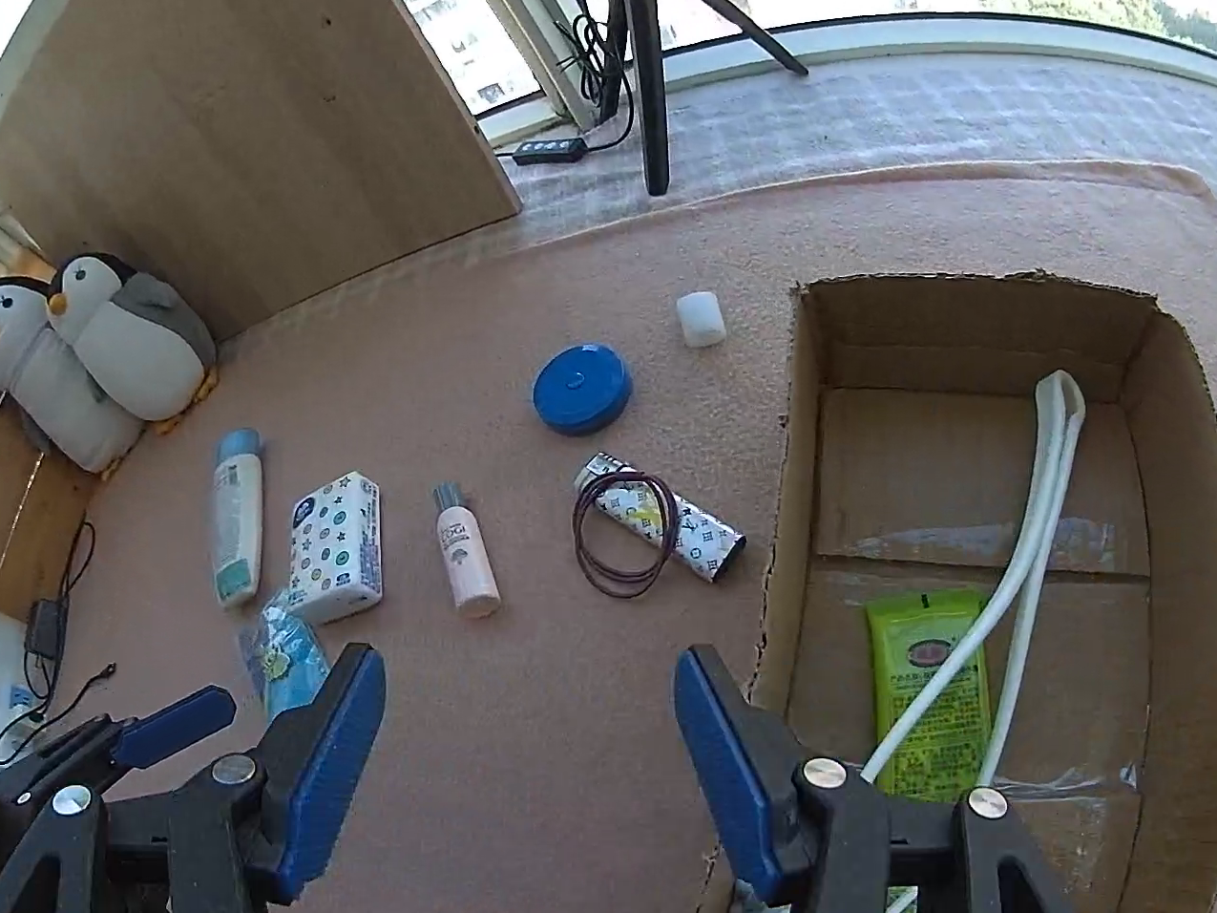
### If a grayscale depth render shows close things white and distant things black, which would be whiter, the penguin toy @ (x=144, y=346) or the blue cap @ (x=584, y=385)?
the blue cap

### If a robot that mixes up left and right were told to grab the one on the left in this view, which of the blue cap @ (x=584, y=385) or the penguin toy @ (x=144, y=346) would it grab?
the blue cap

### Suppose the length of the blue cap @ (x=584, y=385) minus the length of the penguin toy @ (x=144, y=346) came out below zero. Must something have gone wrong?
no

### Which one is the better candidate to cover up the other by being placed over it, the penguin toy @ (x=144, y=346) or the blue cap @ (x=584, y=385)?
the penguin toy

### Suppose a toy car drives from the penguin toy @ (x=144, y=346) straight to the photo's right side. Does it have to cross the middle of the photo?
yes

